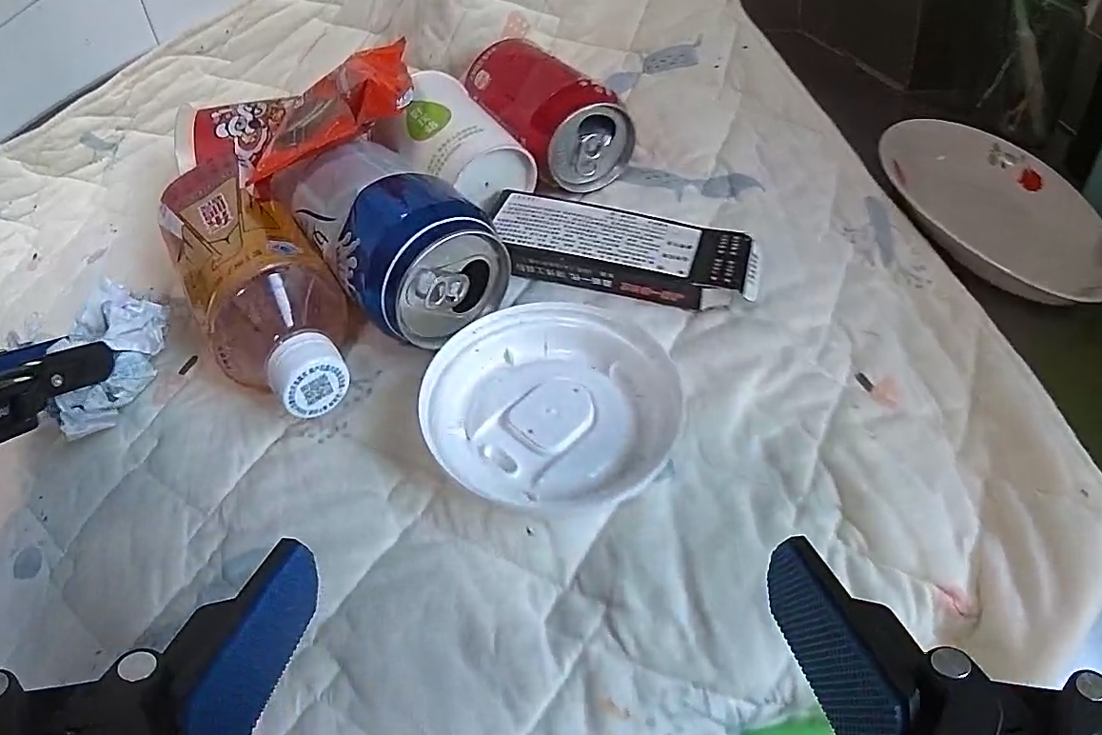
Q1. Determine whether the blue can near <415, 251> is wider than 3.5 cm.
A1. yes

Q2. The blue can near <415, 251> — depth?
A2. about 21.0 cm

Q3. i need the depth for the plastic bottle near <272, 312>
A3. about 21.6 cm

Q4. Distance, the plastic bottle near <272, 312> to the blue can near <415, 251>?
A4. about 6.4 cm

